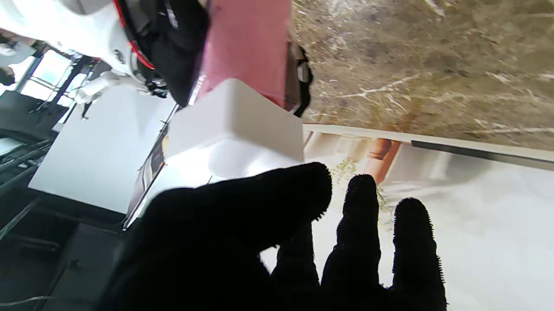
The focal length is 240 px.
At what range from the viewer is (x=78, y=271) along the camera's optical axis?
3.009m

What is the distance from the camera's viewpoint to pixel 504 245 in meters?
0.428

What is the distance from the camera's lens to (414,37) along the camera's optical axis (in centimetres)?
29.9

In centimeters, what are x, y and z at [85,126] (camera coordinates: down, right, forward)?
(-42.3, -252.7, 304.3)

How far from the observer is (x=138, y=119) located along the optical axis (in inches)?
124.44

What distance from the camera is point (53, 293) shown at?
108.91 inches

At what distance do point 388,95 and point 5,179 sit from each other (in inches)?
187.67

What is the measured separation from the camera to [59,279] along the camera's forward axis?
2873mm

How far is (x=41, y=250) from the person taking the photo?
2.964 m

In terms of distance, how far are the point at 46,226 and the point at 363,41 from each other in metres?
4.442

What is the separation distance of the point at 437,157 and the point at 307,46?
43.2cm

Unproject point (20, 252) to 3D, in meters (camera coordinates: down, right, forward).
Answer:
(1.137, -3.188, 2.832)

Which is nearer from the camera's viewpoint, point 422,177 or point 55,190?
point 422,177

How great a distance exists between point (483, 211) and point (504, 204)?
0.121 ft

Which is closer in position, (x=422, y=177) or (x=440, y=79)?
(x=440, y=79)

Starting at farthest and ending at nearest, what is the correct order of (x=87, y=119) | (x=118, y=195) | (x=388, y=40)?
1. (x=118, y=195)
2. (x=87, y=119)
3. (x=388, y=40)

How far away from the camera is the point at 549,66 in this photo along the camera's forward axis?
244 mm

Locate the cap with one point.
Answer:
[236, 130]
